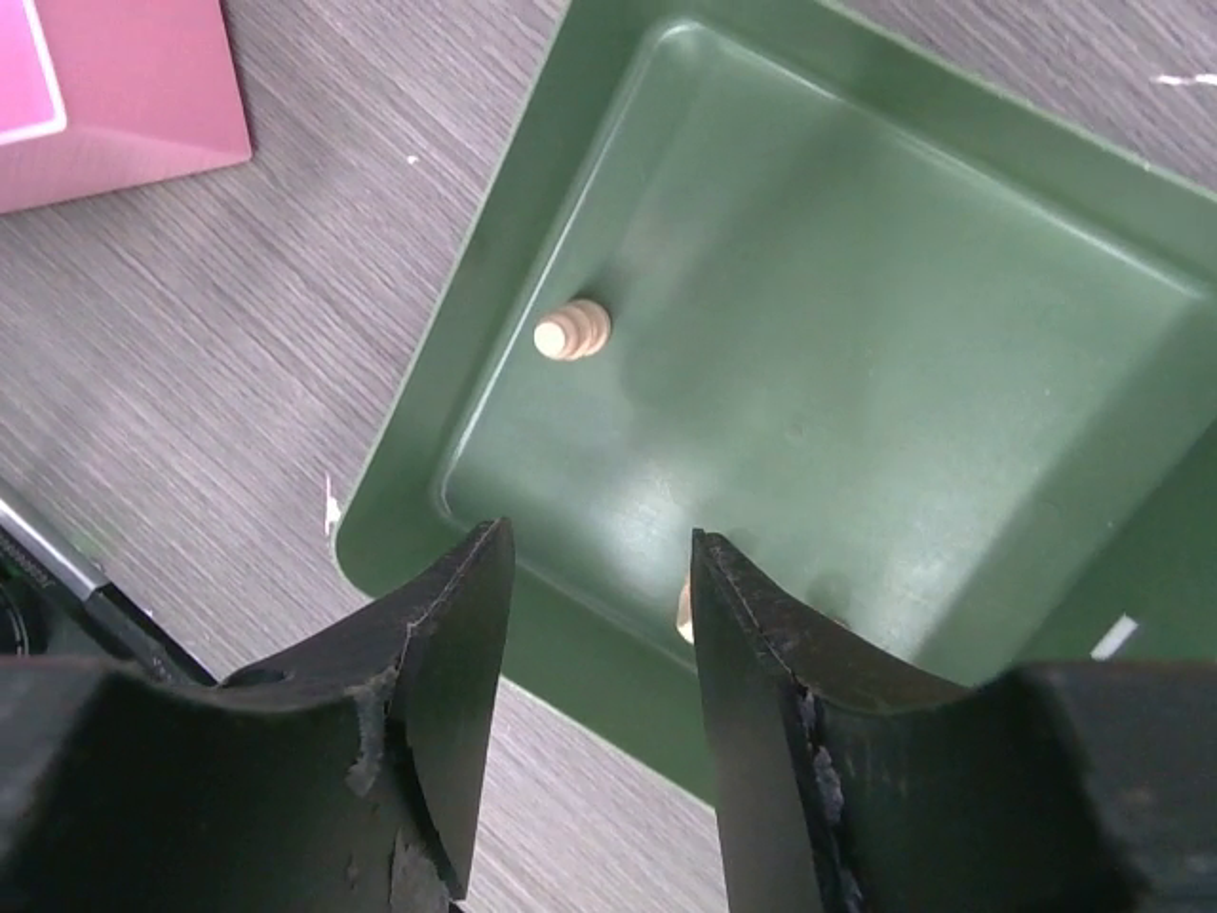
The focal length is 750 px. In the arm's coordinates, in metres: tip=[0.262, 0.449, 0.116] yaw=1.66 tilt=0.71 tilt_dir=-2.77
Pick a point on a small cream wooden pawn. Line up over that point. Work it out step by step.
Small cream wooden pawn: pixel (573, 331)
Where the gripper would land: (670, 457)
Offset right in the picture ≈ -0.022 m
Offset up in the picture ≈ 0.040 m
Picture right, in the arm's axes = (cos(yaw), sin(yaw)) = (cos(1.66), sin(1.66)) = (-0.089, 0.996)
Picture up, in the arm's axes = (-sin(yaw), cos(yaw)) = (-0.996, -0.089)
Move = offset right * picture right + offset up * picture up = -0.022 * (-0.089, 0.996) + 0.040 * (-0.996, -0.089) = (-0.038, -0.025) m
New position = tip + move = (0.262, 0.449) + (-0.038, -0.025) = (0.224, 0.424) m
Length of the move = sqrt((-0.038)^2 + (-0.025)^2) = 0.045 m
Lined up before the move (within 0.02 m)? 0.045 >= 0.02, so no
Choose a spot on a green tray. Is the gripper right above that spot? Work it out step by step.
Green tray: pixel (909, 356)
Where the gripper would land: (670, 457)
Offset right in the picture ≈ 0.069 m
Offset up in the picture ≈ 0.034 m
Picture right, in the arm's axes = (cos(yaw), sin(yaw)) = (cos(1.66), sin(1.66)) = (-0.089, 0.996)
Picture up, in the arm's axes = (-sin(yaw), cos(yaw)) = (-0.996, -0.089)
Move = offset right * picture right + offset up * picture up = 0.069 * (-0.089, 0.996) + 0.034 * (-0.996, -0.089) = (-0.040, 0.066) m
New position = tip + move = (0.262, 0.449) + (-0.040, 0.066) = (0.222, 0.515) m
Length of the move = sqrt((-0.040)^2 + 0.066^2) = 0.077 m
Lined up (within 0.02 m)? 0.077 >= 0.02, so no
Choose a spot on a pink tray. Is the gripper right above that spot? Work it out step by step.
Pink tray: pixel (120, 96)
Where the gripper would land: (670, 457)
Offset right in the picture ≈ -0.139 m
Offset up in the picture ≈ 0.100 m
Picture right, in the arm's axes = (cos(yaw), sin(yaw)) = (cos(1.66), sin(1.66)) = (-0.089, 0.996)
Picture up, in the arm's axes = (-sin(yaw), cos(yaw)) = (-0.996, -0.089)
Move = offset right * picture right + offset up * picture up = -0.139 * (-0.089, 0.996) + 0.100 * (-0.996, -0.089) = (-0.087, -0.147) m
New position = tip + move = (0.262, 0.449) + (-0.087, -0.147) = (0.175, 0.302) m
Length of the move = sqrt((-0.087)^2 + (-0.147)^2) = 0.171 m
Lined up (within 0.02 m)? 0.171 >= 0.02, so no
